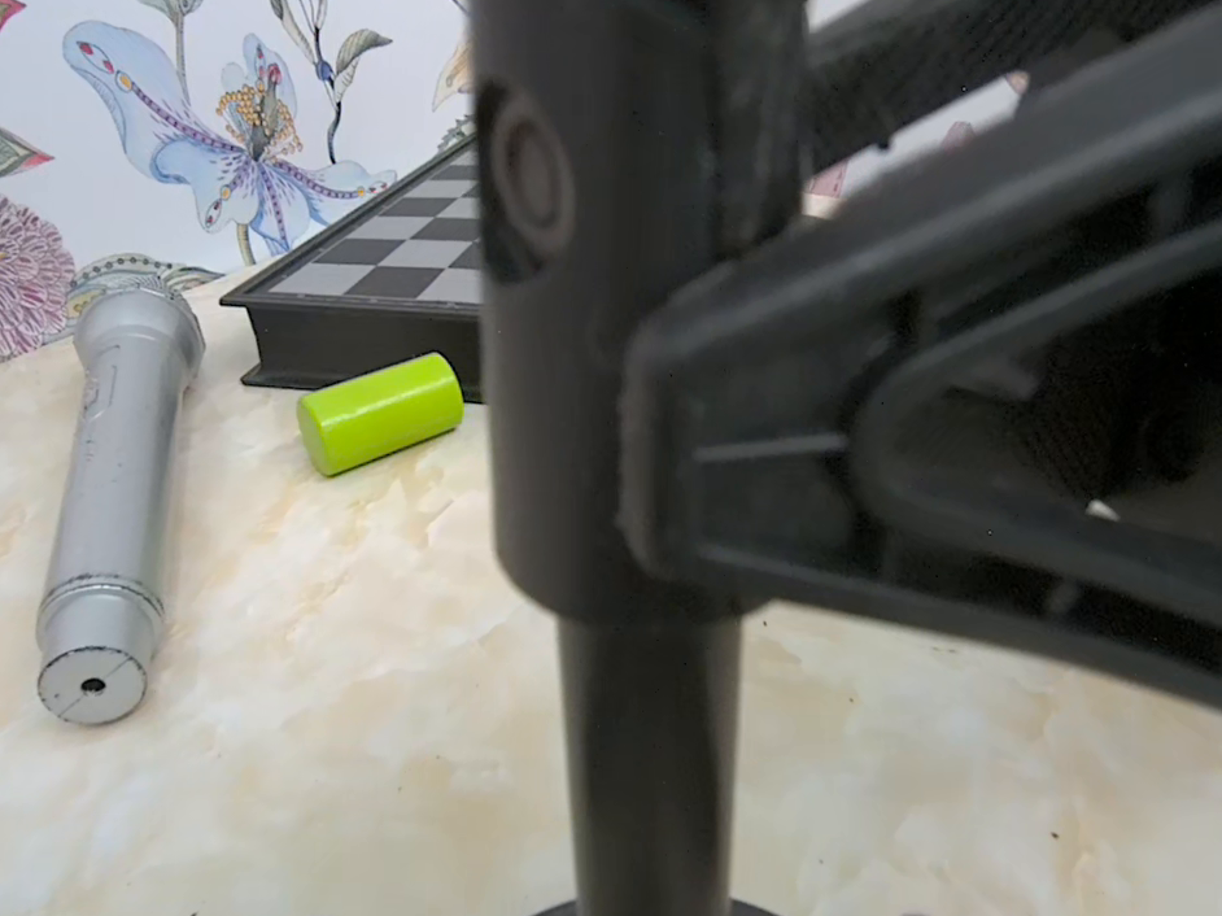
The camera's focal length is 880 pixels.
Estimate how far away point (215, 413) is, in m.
0.382
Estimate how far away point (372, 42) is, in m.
0.633
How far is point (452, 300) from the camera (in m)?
0.379
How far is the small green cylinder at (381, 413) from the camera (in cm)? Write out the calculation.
Real size ≈ 6.1 cm
Edge pixels: (303, 440), (459, 388)
Size in the image = √((459 - 303)² + (440 - 388)²) = 164 px
Distance from the camera = focal length × real size / size in the image = 880 × 6.1 / 164 = 32.7 cm
